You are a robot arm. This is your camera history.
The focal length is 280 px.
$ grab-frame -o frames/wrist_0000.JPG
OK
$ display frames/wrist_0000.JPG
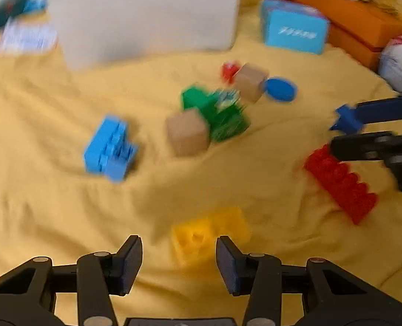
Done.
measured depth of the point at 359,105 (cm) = 21.0
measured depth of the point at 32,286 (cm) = 6.5
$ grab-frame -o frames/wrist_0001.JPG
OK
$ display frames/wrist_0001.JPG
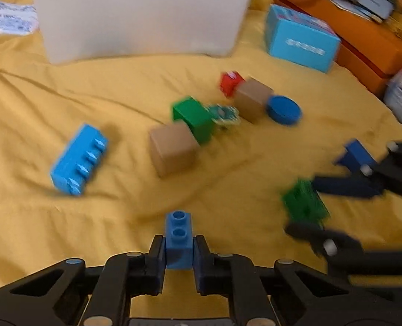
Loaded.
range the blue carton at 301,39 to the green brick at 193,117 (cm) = 24.1
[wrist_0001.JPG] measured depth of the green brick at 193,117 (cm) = 21.1
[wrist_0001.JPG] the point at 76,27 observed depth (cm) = 25.1
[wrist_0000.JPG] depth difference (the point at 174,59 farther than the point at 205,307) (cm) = 19.0
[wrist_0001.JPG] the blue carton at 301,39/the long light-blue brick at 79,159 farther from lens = blue carton
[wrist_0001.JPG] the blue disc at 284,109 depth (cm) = 27.3
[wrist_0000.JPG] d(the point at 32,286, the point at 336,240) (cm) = 20.1
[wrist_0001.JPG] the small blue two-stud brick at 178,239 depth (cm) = 13.1
